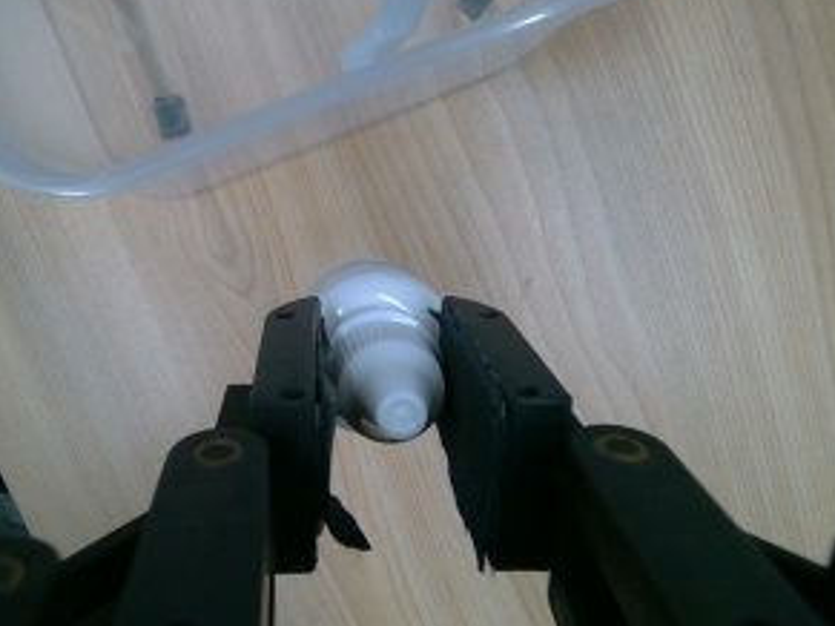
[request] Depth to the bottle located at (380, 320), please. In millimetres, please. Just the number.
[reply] 101
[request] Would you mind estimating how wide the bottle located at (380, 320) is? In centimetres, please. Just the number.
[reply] 1.6
